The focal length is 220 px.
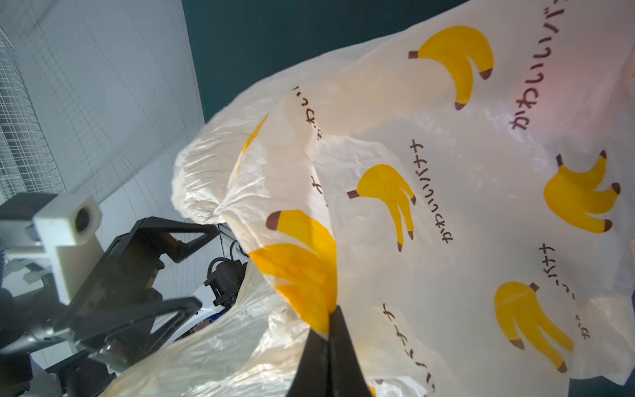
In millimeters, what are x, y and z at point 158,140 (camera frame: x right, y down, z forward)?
(-502, -145, 661)

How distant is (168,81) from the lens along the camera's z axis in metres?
0.65

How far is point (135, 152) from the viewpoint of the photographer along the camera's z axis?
63.0 cm

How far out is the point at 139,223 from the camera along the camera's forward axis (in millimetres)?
263

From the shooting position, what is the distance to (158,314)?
20.4 centimetres

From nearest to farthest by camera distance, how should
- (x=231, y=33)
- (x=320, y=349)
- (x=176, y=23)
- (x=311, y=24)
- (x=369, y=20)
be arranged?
(x=320, y=349)
(x=369, y=20)
(x=311, y=24)
(x=231, y=33)
(x=176, y=23)

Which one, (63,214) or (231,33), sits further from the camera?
(231,33)

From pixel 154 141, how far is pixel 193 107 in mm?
150

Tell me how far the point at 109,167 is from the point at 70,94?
0.17 meters

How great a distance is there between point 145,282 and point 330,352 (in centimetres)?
26.7

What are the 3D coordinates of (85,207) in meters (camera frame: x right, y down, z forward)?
(-0.211, 0.013, 0.194)

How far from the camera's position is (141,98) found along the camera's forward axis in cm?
61.8

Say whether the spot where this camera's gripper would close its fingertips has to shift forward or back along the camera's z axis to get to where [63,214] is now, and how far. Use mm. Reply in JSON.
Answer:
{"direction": "forward", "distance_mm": 85}

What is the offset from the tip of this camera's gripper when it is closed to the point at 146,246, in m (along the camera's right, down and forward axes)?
(-0.206, 0.008, 0.159)

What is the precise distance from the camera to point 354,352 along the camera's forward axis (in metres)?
0.07

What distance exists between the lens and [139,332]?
0.21m

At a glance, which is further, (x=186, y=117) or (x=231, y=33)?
(x=186, y=117)

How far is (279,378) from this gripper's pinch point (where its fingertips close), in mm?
37

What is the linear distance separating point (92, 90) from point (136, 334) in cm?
64.4

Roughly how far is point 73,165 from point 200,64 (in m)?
0.41

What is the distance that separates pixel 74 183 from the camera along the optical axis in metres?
0.56

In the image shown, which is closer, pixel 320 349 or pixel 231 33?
pixel 320 349

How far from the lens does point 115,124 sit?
0.59 m

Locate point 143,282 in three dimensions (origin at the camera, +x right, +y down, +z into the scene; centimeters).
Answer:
(-19.8, 9.2, 23.9)

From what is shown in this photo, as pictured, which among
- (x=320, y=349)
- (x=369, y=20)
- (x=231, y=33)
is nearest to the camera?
(x=320, y=349)

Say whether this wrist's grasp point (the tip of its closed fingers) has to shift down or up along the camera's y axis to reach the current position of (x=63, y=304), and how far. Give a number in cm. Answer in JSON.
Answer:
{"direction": "down", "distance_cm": 4.0}
